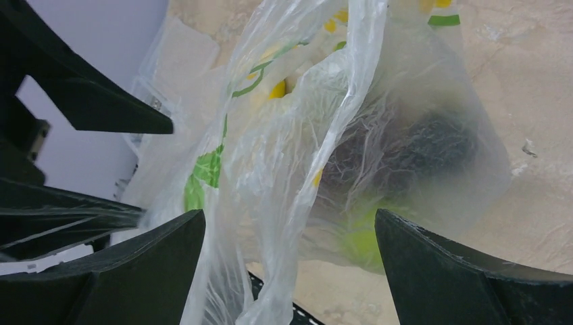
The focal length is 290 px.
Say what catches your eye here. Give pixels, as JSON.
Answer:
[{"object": "green round fruit", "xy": [359, 242]}]

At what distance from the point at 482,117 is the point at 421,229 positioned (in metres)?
0.210

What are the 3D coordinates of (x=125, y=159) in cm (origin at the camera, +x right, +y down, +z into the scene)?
(-40.9, -1.8, 71.5)

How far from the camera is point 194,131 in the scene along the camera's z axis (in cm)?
54.0

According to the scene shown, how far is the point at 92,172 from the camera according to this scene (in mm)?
667

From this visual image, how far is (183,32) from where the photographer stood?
583 mm

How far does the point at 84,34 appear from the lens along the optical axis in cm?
58.2

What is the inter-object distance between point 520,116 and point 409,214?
0.129 meters

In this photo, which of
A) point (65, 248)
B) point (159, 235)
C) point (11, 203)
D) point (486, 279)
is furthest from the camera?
point (65, 248)

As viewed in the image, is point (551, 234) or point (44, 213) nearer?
point (44, 213)

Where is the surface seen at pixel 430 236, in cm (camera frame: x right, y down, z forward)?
(4.9, 2.5, 10.3)

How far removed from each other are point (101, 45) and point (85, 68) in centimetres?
52.9

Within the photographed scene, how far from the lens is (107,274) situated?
2.79 inches

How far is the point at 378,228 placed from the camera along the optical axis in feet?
0.471

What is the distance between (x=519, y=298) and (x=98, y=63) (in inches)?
29.92

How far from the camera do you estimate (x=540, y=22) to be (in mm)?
250

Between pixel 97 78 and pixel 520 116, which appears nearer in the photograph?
pixel 97 78

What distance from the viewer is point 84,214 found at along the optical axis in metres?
0.171
